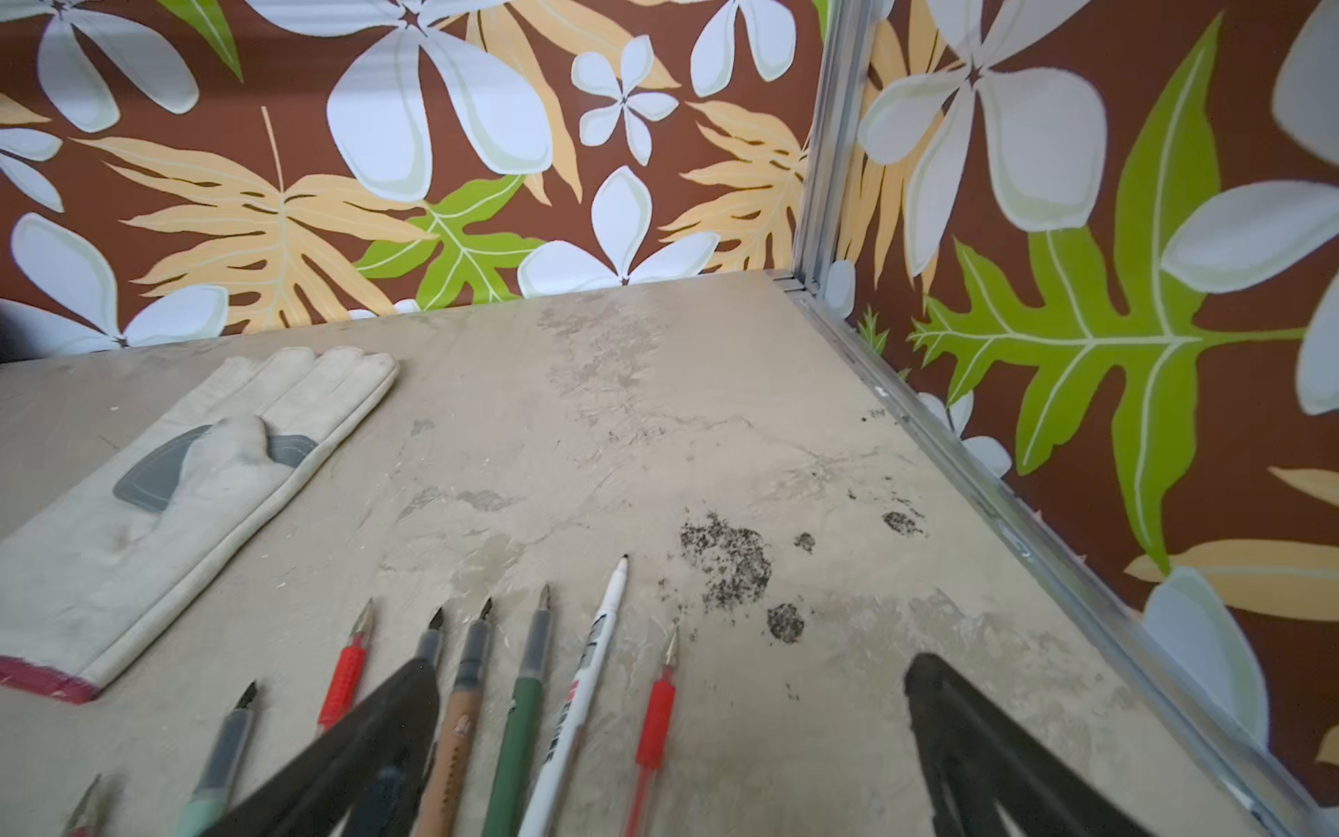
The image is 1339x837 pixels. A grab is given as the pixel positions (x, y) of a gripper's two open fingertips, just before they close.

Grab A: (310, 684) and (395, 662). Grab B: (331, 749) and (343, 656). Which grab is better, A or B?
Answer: A

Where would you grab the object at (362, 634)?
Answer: [[323, 671], [388, 651]]

